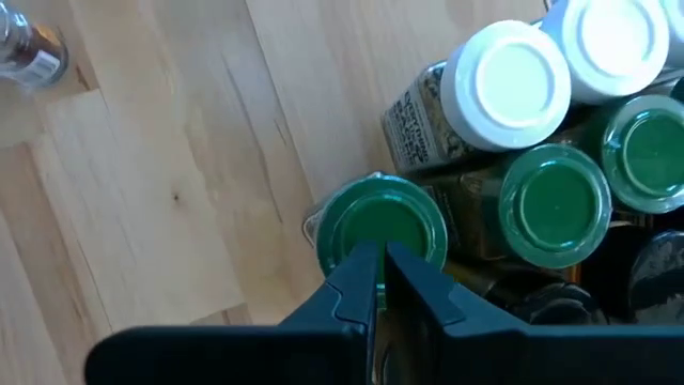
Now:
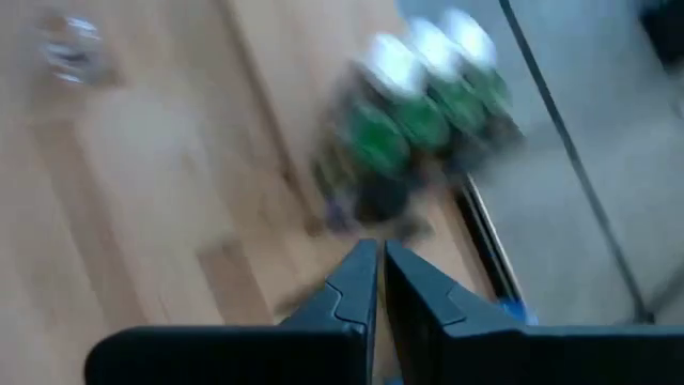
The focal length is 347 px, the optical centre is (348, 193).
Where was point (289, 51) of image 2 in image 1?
[316, 23]
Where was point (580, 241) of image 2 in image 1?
out of view
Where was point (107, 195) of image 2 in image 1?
[75, 242]
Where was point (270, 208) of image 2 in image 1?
[289, 260]
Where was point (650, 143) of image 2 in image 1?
out of view
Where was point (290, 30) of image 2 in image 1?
out of view
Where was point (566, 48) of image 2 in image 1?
out of view
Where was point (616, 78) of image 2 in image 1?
out of view
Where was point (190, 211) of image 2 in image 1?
[180, 264]
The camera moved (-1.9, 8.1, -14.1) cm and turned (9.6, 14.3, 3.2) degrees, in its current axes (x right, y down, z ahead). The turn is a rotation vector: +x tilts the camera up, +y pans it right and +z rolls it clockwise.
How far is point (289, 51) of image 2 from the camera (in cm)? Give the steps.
In image 1: (316, 23)
Lens distortion: small
Without the rotation = (316, 23) rotated by (-9.6, -14.3, -3.2) degrees = (222, 87)
Shift in x = 222 - 289 = -67 px
Pixels from centre = 222 - 348 = -126 px
Depth = (focal length × move right - pixels from centre × move ahead) / shift = (347 × (-1.9) - (-126) × (-14.1)) / (-67) = (-659.3 - 1776.6) / (-67) = -2435.9 / (-67) = 36.4 cm
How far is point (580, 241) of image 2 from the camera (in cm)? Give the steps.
In image 1: out of view, so can't triangulate
Depth by eye ≈ 168.0 cm
